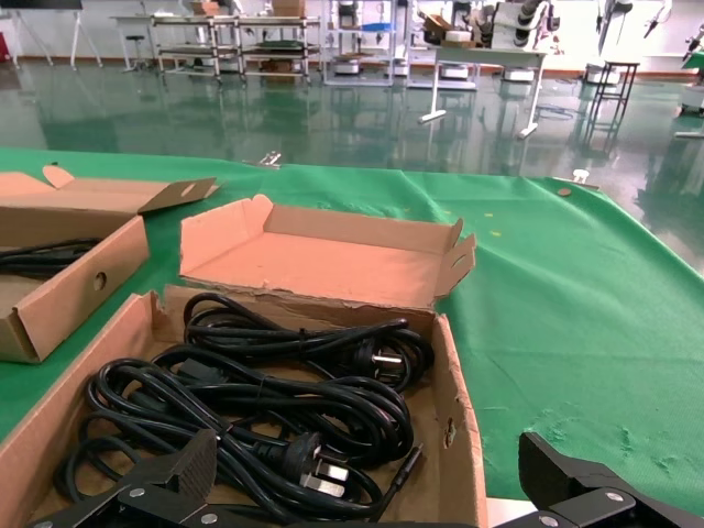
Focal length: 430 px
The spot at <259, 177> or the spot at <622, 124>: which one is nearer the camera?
The spot at <259, 177>
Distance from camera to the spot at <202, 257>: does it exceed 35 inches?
Nope
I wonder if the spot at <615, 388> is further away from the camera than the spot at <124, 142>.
Nope
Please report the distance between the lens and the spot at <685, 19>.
162 inches
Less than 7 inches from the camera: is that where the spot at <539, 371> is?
Nope
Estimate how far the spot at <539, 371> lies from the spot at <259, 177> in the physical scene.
20 inches
